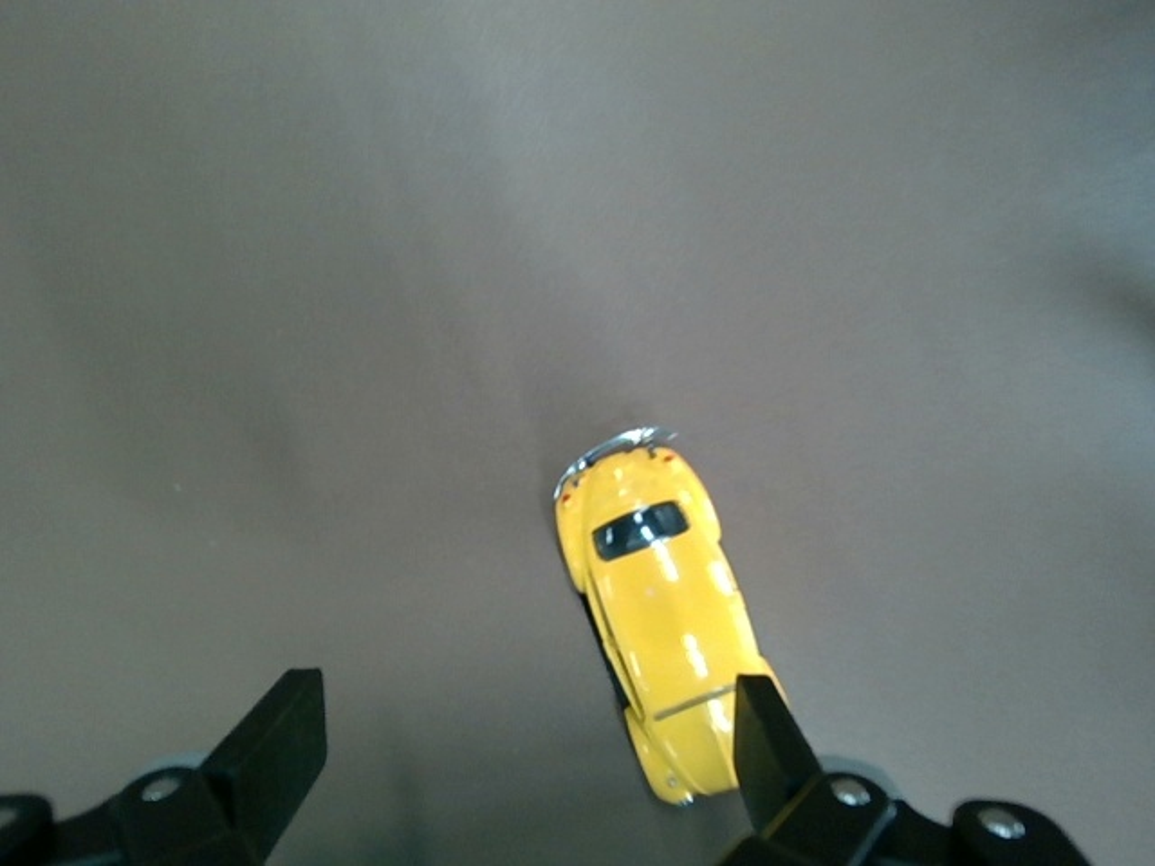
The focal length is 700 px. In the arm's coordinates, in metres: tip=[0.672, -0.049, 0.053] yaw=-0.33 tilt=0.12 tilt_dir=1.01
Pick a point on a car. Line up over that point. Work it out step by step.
Car: at (656, 612)
Going straight down, the gripper lands at: (541, 625)
Error right in the picture: about 0.033 m
Error up in the picture: about 0.010 m
Picture right, in the arm's axes = (cos(yaw), sin(yaw)) = (cos(-0.33), sin(-0.33)) = (0.946, -0.324)
Picture up, in the arm's axes = (-sin(yaw), cos(yaw)) = (0.324, 0.946)
Move = error right * picture right + error up * picture up = 0.033 * (0.946, -0.324) + 0.010 * (0.324, 0.946) = (0.034, -0.001) m
Target = tip + move = (0.672, -0.049) + (0.034, -0.001) = (0.706, -0.050) m
Distance to move = sqrt(0.034^2 + (-0.001)^2) = 0.034 m
Lined up already (within 0.02 m)? 0.034 >= 0.02, so no
